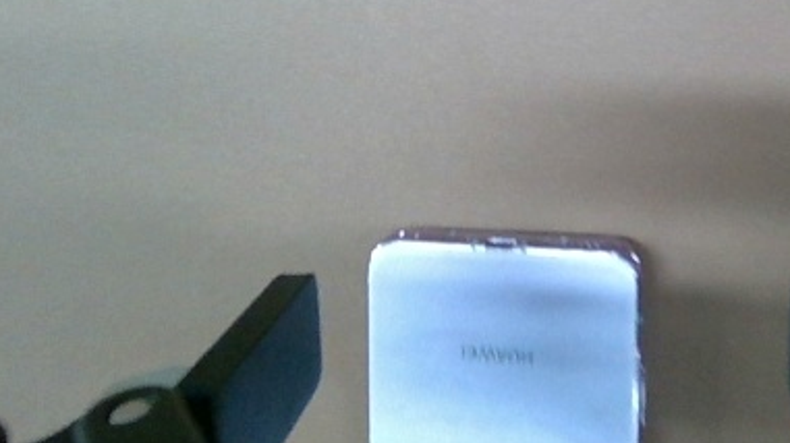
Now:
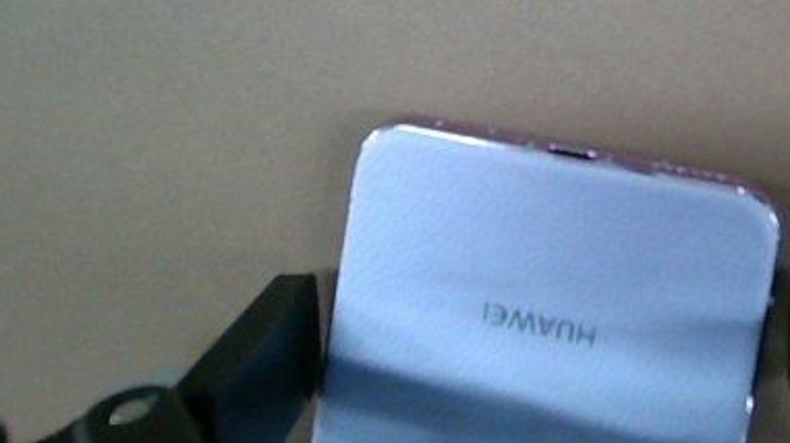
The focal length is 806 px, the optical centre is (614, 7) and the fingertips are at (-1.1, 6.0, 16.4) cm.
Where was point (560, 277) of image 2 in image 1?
[505, 324]
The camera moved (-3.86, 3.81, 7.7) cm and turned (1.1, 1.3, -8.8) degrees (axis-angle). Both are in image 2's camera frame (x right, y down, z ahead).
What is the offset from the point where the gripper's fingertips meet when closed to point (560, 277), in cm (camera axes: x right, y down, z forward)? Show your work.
Match in image 1: (505, 324)
Lens distortion: small
Corrected for the turn = (505, 324) rotated by (-1.1, -1.3, 8.8) degrees = (436, 321)
Shift in x = 436 - 560 = -124 px
Pixels from centre = 436 - 614 = -178 px
Depth = (focal length * move right - pixels from centre * move ahead) / shift = (806 * (-3.86) - (-178) * 7.7) / (-124) = (-3111.16 - (-1370.6)) / (-124) = -1740.56 / (-124) = 14.0 cm
Right of the camera = (x - centre x) * depth / focal length = (560 - 614) * 14.0 / 806 = -0.9 cm
Down from the camera = (y - centre y) * depth / focal length = (277 - 7) * 14.0 / 806 = 4.7 cm
From the fingertips = (right, down, depth) - fingertips = (-0.9, 4.7, 14.0) - (-1.1, 6.0, 16.4) = (0.2, -1.3, -2.4) cm
Would closing now pinch that exact spot? maybe
